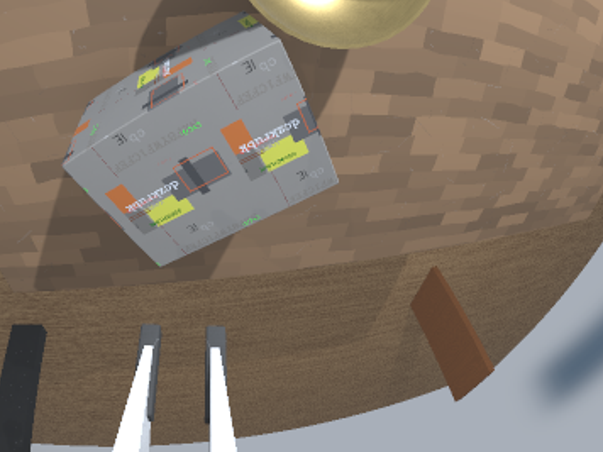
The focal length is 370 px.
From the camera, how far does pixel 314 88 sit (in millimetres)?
303

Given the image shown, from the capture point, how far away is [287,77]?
0.615ft

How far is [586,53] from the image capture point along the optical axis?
0.368m

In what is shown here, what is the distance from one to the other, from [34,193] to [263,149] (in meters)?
0.235

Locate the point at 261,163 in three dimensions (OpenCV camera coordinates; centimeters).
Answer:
(-2.4, -3.8, 22.0)

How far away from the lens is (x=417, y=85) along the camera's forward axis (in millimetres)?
332

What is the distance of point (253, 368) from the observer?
8.482 ft

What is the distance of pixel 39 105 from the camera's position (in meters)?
0.229

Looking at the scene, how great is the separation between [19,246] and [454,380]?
7.741 feet

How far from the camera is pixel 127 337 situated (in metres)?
1.934

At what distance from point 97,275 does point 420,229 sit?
16.28 inches

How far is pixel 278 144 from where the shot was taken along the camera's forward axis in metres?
0.215

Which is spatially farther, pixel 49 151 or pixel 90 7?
pixel 49 151

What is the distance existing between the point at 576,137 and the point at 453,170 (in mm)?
279

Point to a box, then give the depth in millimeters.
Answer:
(202, 141), 197 millimeters

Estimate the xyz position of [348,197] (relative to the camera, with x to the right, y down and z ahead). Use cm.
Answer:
(5.2, -3.1, 40.2)
